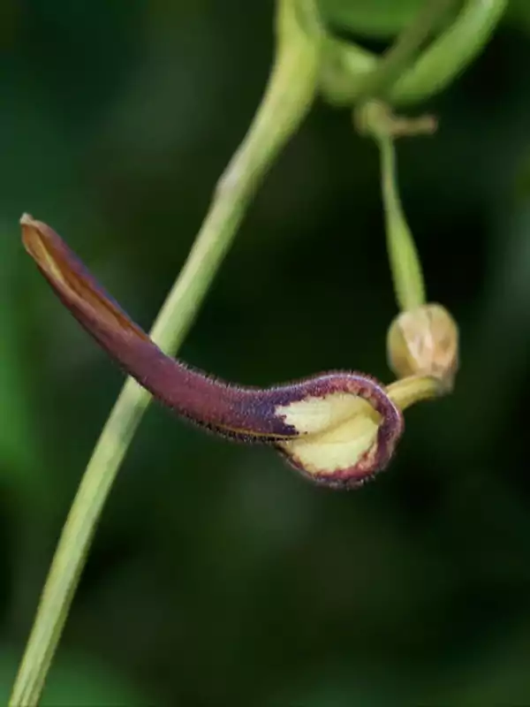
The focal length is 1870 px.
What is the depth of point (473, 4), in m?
0.140
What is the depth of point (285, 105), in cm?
13.7
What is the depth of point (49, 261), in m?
0.108
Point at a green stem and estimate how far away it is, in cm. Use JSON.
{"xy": [398, 232], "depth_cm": 14.1}
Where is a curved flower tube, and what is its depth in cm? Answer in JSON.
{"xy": [275, 416], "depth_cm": 11.4}
